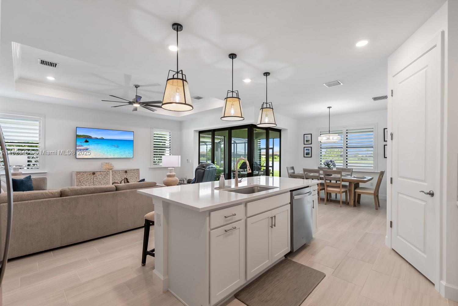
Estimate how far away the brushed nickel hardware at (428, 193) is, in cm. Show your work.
Edges: (420, 190), (433, 196)
Physical size ~ 15.4 cm
Apparent size = sqrt((433 - 420)**2 + (196 - 190)**2) = 14 px
Focal length ~ 200 px
Depth = focal length * physical size / apparent size = 200 * 15.4 / 14 = 220.0 cm
